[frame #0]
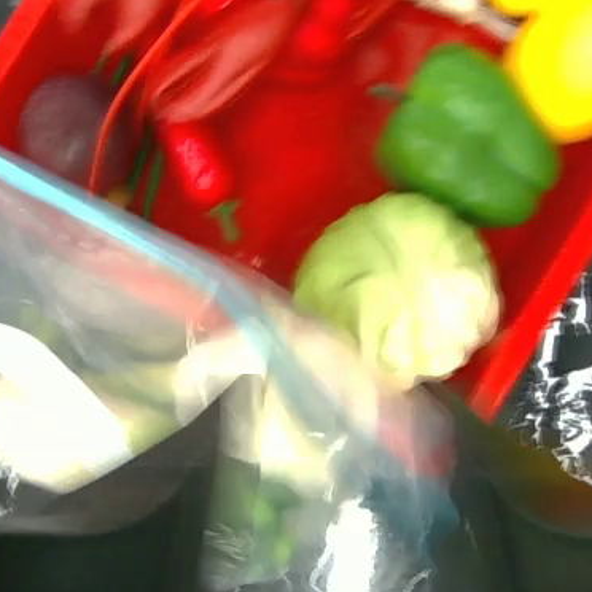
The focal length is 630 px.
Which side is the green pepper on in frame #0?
right
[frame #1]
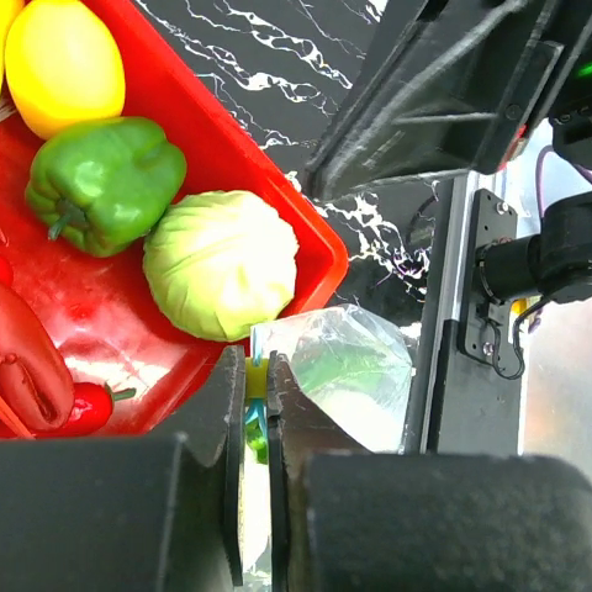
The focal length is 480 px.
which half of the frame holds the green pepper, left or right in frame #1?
left
